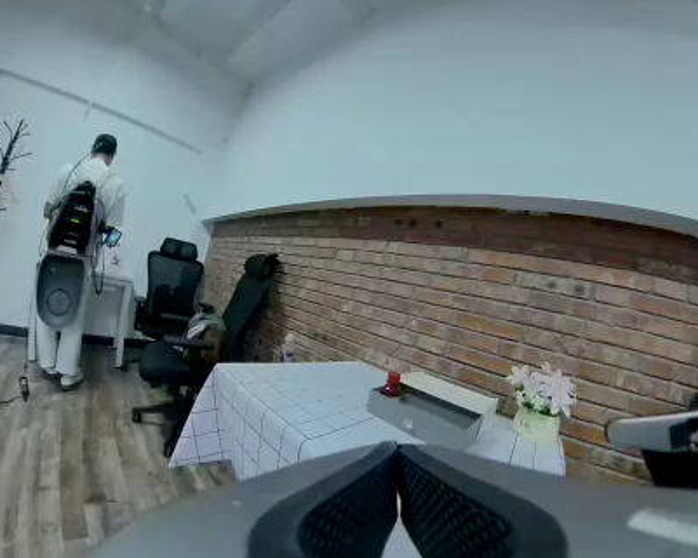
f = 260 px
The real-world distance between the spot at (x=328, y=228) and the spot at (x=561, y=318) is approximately 1166 millimetres.
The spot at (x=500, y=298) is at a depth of 773 millimetres.
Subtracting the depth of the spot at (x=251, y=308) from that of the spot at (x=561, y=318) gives -800 millimetres.
